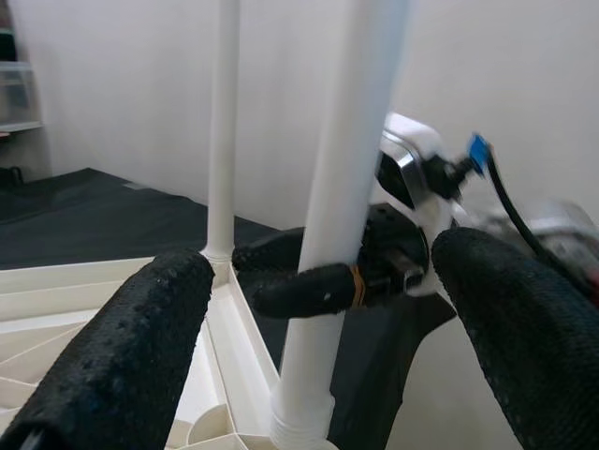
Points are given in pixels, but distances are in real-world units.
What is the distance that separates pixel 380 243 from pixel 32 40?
997mm

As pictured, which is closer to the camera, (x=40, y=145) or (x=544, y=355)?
(x=544, y=355)

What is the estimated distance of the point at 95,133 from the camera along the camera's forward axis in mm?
861

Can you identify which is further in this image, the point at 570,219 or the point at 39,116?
the point at 39,116

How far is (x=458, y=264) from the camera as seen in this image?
0.090m

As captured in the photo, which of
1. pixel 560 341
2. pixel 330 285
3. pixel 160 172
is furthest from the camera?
pixel 160 172

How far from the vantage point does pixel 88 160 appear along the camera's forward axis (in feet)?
2.928

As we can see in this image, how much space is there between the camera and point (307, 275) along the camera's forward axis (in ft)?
0.640

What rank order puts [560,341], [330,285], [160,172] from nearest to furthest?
1. [560,341]
2. [330,285]
3. [160,172]

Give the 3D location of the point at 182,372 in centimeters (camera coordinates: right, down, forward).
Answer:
(-2.5, 3.1, 7.8)

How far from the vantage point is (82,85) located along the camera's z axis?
83.4cm

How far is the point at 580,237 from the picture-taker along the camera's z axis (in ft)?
0.786

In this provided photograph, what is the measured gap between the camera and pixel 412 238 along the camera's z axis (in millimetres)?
225

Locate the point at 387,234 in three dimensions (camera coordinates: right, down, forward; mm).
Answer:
(48, 8, 224)

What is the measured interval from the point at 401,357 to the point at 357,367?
7.6 centimetres

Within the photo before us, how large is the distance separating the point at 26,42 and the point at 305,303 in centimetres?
101.7

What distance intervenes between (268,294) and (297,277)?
17mm

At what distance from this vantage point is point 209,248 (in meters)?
0.525

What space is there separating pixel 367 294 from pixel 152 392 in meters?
0.155

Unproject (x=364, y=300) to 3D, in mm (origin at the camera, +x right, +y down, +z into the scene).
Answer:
(32, 43, 206)

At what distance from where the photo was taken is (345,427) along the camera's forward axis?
12.78 inches

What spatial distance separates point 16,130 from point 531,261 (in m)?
1.088

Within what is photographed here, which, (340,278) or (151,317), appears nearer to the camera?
(151,317)
